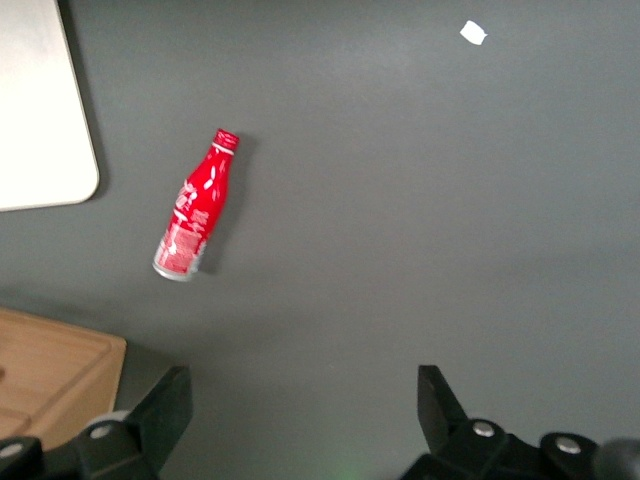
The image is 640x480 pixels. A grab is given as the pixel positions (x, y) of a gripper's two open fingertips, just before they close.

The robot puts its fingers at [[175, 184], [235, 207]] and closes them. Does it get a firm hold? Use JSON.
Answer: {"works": true}

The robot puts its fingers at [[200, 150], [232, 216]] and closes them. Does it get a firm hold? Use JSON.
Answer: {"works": true}

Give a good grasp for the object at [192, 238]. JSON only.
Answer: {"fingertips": [[174, 192], [229, 217]]}

